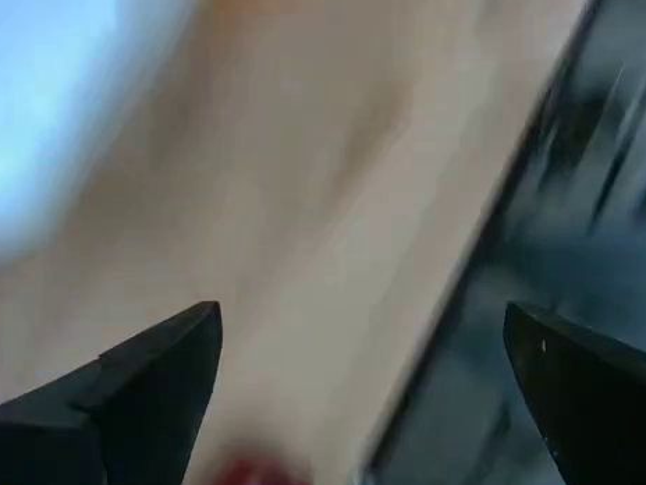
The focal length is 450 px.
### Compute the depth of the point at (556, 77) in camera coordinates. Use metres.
0.350 m.

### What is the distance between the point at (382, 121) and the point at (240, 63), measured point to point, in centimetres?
9.3 cm.

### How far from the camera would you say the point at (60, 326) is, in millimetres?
205 mm.

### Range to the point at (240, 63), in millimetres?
227 mm.

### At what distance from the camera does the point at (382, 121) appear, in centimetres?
27.6 cm.

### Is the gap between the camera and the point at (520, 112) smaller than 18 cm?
No.

